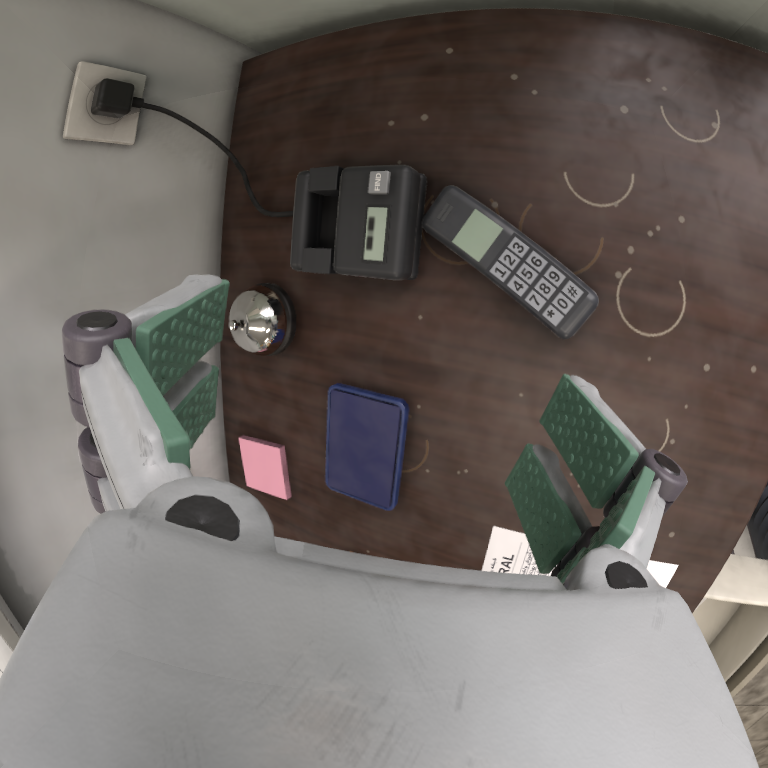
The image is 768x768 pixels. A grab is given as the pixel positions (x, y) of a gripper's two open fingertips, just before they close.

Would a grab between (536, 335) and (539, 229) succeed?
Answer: Yes

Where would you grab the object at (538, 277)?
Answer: [[486, 290], [535, 226]]

